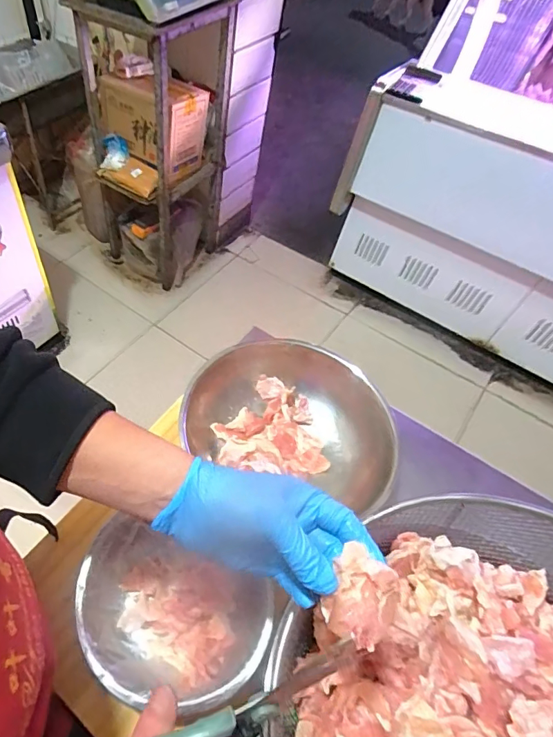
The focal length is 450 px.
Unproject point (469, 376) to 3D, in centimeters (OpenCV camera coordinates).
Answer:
(69.5, 2.4, 191.2)

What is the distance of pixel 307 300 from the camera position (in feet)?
6.672

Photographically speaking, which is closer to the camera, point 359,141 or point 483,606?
point 483,606

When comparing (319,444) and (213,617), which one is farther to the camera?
(319,444)

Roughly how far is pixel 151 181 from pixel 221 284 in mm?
619

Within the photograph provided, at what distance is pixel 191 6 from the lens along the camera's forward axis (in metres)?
1.197

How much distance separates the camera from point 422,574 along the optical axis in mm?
514

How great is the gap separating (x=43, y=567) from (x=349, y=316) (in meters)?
1.662

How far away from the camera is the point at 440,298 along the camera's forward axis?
189.1 cm

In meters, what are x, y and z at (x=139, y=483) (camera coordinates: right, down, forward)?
(-0.107, 0.086, 0.323)

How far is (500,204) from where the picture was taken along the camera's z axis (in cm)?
165.1

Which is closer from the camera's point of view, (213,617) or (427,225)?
(213,617)

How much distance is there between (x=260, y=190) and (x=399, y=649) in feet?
7.487

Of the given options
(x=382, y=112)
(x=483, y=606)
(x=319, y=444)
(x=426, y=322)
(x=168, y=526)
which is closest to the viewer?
(x=168, y=526)

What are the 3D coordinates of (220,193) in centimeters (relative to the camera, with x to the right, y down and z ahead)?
(-27.5, -77.6, 191.8)

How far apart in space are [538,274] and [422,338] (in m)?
0.437

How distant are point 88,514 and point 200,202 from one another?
1594 mm

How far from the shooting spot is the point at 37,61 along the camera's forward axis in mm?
1591

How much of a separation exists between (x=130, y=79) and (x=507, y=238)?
1.396 m

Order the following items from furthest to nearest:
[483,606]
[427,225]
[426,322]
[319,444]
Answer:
1. [426,322]
2. [427,225]
3. [319,444]
4. [483,606]

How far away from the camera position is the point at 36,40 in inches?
62.45

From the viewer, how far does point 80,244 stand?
6.265 feet

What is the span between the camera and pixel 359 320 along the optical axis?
6.575 feet
